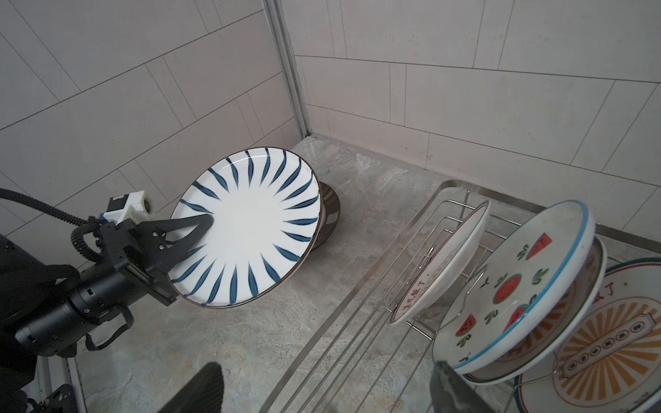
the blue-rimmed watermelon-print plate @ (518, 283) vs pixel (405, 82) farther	Pixel (405, 82)
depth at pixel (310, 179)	311 millimeters
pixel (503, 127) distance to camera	481 millimeters
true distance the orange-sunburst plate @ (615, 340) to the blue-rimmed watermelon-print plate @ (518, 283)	82 millimeters
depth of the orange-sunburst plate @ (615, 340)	240 millimeters
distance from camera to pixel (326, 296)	435 millimeters
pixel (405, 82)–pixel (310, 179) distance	365 millimeters
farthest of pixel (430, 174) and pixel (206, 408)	Pixel (430, 174)
